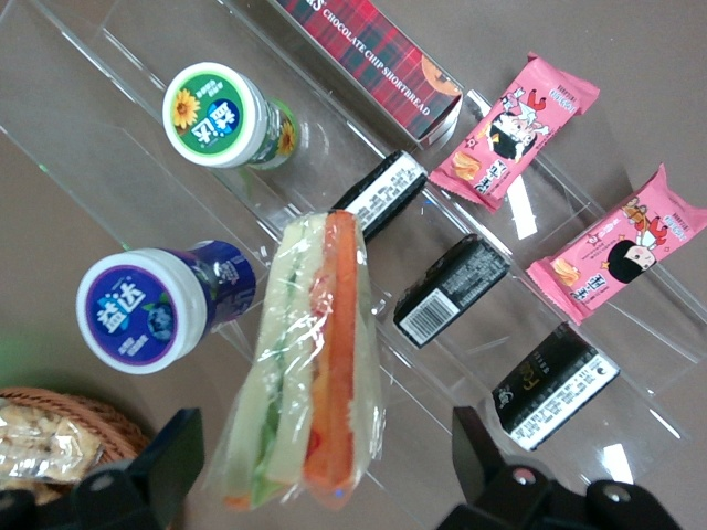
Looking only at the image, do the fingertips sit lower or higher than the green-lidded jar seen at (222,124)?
Lower
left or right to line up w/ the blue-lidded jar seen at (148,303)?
left
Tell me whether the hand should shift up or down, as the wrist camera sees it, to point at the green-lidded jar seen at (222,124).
up
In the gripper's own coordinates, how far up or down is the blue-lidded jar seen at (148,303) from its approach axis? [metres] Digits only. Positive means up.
+0.033
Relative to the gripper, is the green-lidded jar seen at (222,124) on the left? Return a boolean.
True
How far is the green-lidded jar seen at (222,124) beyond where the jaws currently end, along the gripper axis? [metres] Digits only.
0.088
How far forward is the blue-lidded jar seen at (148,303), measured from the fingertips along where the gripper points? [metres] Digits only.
0.031
